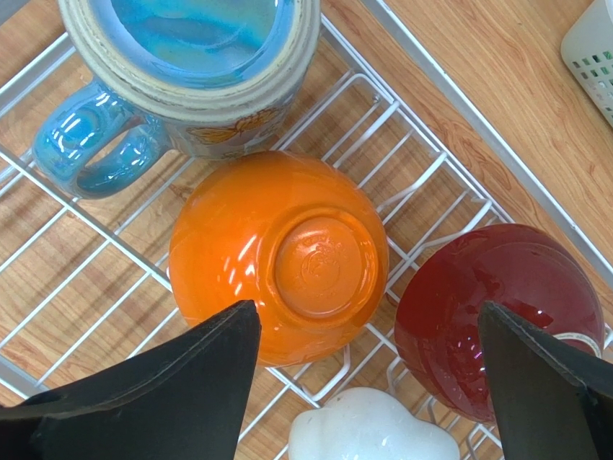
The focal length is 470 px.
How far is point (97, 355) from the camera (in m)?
0.296
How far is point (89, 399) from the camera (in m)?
0.073
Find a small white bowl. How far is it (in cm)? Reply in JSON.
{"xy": [371, 459], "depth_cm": 23.2}
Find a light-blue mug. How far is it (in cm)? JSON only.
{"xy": [186, 53], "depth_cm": 15.2}
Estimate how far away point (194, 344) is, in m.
0.105
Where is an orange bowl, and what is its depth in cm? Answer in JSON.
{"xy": [278, 254], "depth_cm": 19.5}
